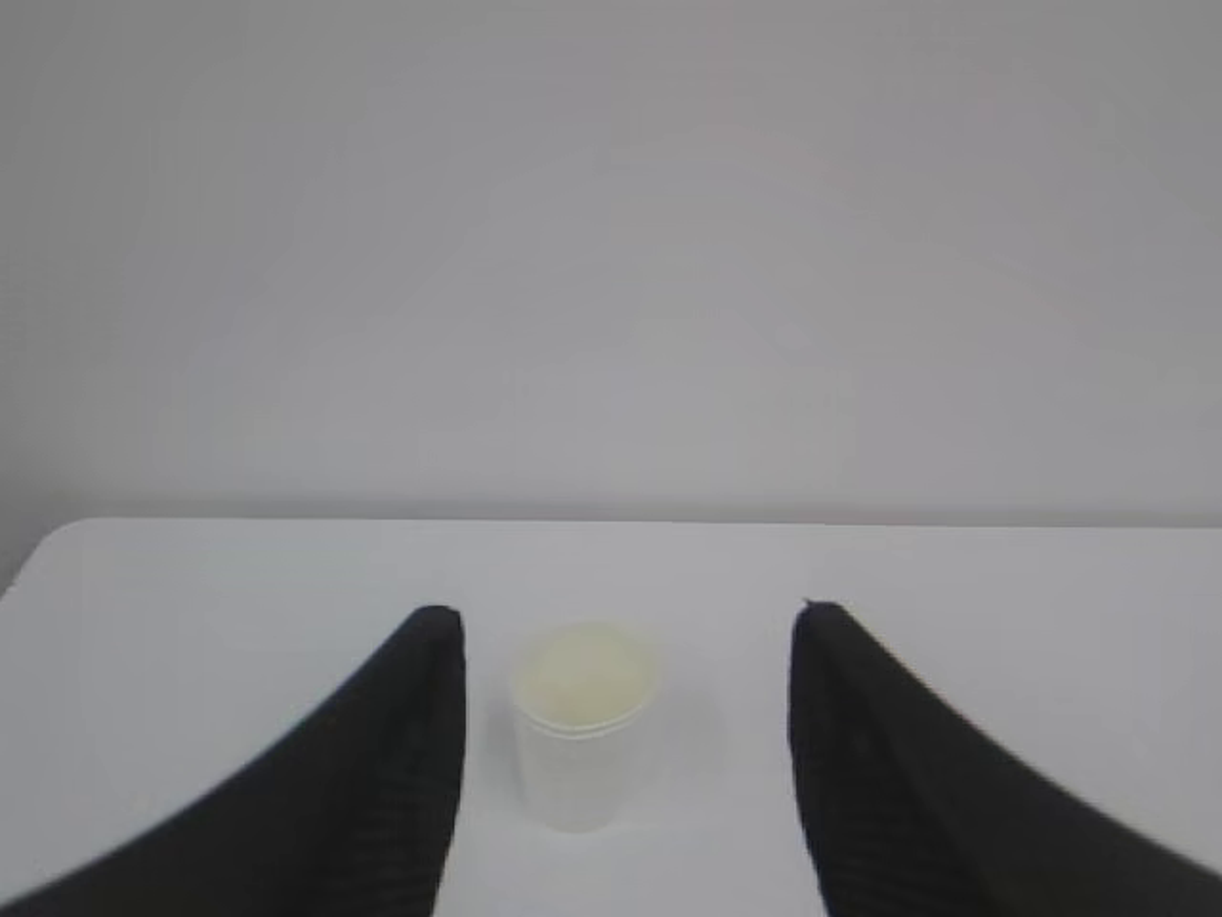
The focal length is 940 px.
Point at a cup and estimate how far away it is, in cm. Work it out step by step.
Pixel: (583, 686)
Endpoints: (585, 623), (585, 830)
Size in the image = 830 - 623 = 207 px
Physical size ~ 9.9 cm
Depth = focal length * physical size / size in the image = 940 * 9.9 / 207 = 45.0 cm
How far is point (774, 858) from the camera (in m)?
0.468
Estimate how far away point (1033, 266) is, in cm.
62.2
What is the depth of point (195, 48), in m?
0.517
